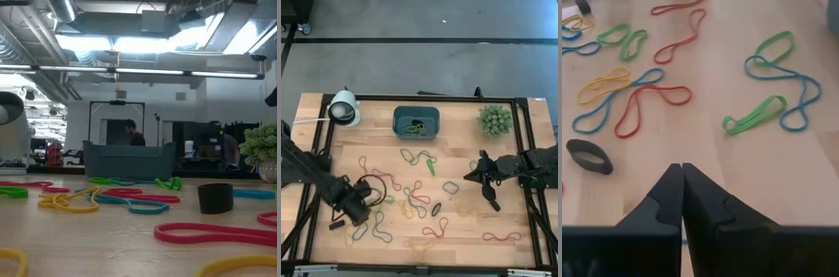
1. Estimate the distance between the camera and the spot at pixel column 616, row 148.
259 mm
2. Checking: how far is the spot at pixel column 670, row 183 from my camera right now?
84 mm
3. Distance between the spot at pixel column 650, row 180 and the spot at pixel column 670, row 183 please
156 mm
4. Estimate the distance between the camera and the spot at pixel column 650, row 180.
233 mm
